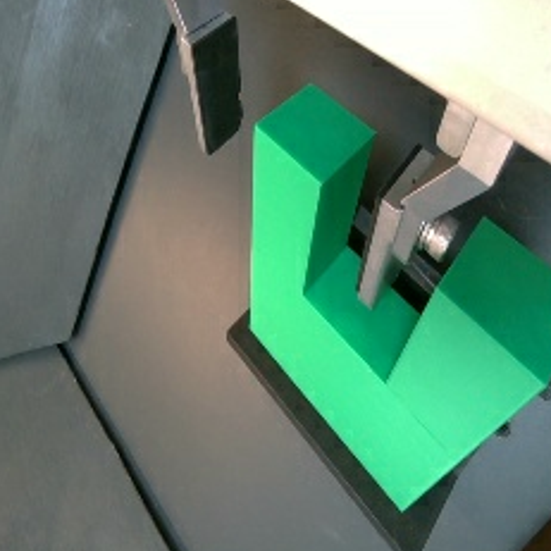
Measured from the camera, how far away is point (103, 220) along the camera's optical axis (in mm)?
296

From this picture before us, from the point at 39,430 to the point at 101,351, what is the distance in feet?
0.228

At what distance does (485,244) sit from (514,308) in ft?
0.055

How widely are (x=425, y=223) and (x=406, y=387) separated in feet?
0.141

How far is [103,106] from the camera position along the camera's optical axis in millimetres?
269

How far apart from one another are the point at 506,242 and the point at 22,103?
0.995 ft

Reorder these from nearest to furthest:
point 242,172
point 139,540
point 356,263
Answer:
1. point 356,263
2. point 242,172
3. point 139,540

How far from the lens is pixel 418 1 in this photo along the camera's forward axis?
0.230 feet

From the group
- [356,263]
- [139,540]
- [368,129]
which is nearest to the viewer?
[368,129]

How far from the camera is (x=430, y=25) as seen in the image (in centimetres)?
7.0

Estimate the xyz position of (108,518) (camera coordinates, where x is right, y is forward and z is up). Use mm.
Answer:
(-127, 280, -140)

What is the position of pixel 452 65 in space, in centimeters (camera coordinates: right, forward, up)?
(3.3, 7.0, 3.0)

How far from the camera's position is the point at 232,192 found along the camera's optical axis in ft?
0.807

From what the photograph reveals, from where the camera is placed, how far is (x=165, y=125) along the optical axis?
27.4 centimetres

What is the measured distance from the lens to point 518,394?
3.73 inches

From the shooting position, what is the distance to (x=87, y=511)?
28.1 cm

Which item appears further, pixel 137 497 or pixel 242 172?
pixel 137 497

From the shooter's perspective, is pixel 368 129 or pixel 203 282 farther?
pixel 203 282

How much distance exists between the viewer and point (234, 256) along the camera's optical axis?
246 millimetres

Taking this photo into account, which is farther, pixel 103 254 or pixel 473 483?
pixel 103 254

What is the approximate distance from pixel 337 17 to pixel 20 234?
0.301 meters

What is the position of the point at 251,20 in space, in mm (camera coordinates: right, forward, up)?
(-15, 236, 122)

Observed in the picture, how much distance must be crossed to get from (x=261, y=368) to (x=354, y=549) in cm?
9.7
